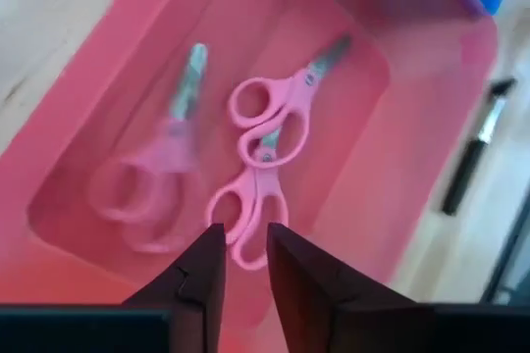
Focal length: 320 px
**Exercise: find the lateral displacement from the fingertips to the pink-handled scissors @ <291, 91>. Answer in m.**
0.036 m to the right.

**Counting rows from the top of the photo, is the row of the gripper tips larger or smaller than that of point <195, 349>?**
Smaller.

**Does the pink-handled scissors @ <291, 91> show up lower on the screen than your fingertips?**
No.

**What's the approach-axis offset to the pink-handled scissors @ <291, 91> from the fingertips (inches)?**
About 4.5 in.

